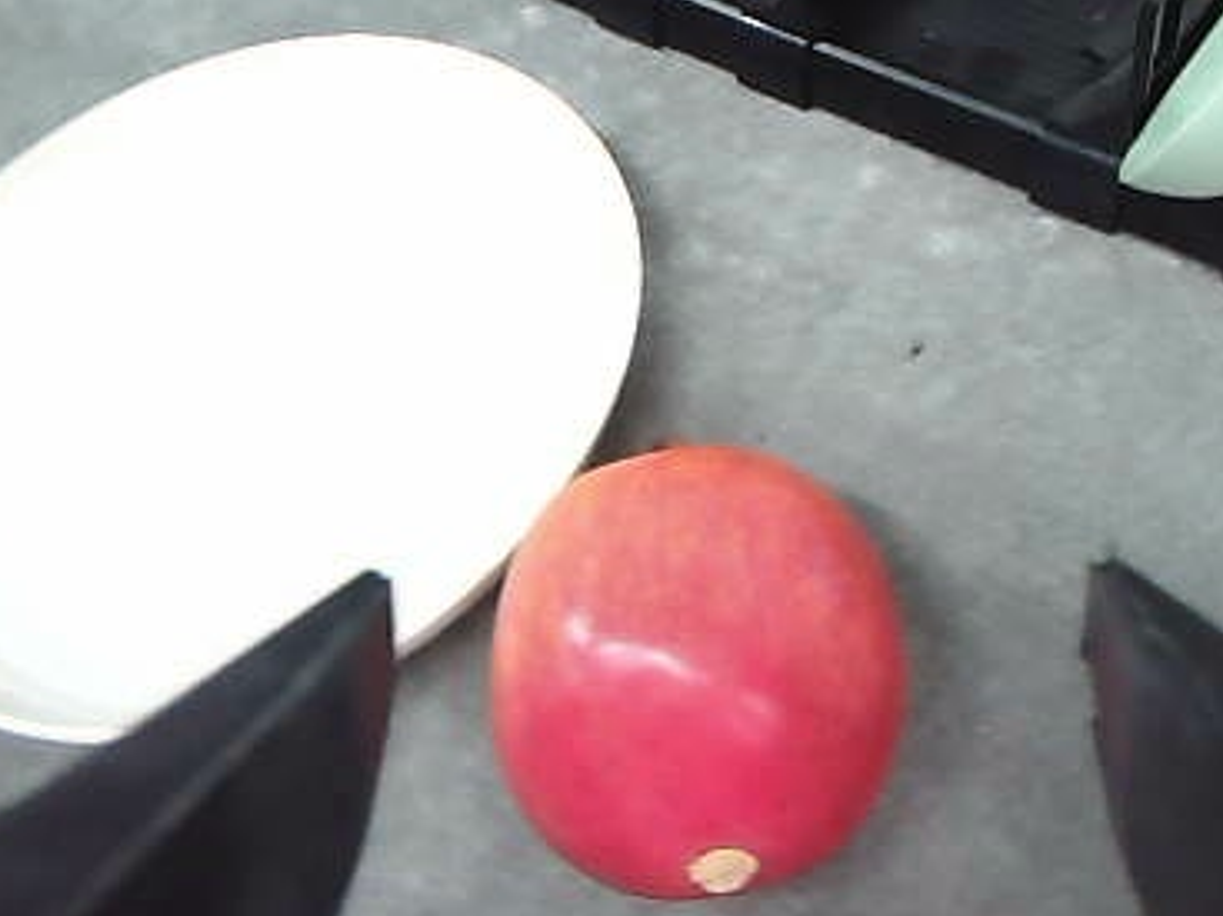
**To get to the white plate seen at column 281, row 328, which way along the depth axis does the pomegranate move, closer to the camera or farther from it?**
farther

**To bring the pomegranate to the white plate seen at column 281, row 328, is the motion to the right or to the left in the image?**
left

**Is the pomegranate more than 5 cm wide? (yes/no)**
yes

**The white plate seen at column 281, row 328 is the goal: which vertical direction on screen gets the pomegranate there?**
up

